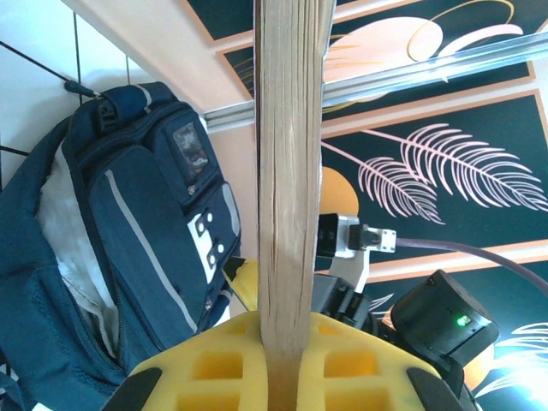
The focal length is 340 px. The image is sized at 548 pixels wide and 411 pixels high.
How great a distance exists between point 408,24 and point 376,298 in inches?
21.90

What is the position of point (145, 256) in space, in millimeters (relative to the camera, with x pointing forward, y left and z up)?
(363, 136, -53)

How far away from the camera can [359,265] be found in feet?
0.977

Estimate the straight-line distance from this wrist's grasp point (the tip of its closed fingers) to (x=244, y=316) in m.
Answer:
0.012

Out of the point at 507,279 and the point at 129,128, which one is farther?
the point at 507,279

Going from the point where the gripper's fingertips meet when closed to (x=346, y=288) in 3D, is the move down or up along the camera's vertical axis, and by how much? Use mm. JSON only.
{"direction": "down", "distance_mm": 29}

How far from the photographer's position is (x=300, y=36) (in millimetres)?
63

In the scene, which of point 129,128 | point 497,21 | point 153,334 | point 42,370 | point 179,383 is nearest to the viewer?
point 179,383

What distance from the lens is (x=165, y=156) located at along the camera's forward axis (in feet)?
1.467

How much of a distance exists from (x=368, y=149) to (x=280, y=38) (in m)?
0.769

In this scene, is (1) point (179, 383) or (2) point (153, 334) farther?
(2) point (153, 334)

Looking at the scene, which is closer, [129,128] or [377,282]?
[129,128]

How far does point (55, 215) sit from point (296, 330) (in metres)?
0.267

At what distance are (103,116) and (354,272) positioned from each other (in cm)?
32.1

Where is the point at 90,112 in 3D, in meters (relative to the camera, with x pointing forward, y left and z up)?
(0.369, 0.200, 0.104)

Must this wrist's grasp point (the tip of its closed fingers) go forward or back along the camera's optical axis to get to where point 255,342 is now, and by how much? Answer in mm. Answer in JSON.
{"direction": "back", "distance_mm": 19}

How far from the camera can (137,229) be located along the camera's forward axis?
35.9 centimetres

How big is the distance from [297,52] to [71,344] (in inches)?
11.25

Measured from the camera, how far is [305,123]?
0.066 metres

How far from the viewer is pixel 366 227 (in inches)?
11.82

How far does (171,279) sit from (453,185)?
63.4 cm

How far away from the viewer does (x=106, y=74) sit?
44.8 cm

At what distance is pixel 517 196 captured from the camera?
71.0cm

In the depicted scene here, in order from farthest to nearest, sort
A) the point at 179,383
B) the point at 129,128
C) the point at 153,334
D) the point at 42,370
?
the point at 129,128
the point at 153,334
the point at 42,370
the point at 179,383

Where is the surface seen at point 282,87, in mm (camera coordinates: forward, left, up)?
(64, -2, 23)

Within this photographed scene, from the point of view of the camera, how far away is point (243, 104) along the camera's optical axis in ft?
2.704

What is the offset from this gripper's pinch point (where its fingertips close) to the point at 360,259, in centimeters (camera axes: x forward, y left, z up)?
(20.5, -7.6, -1.2)
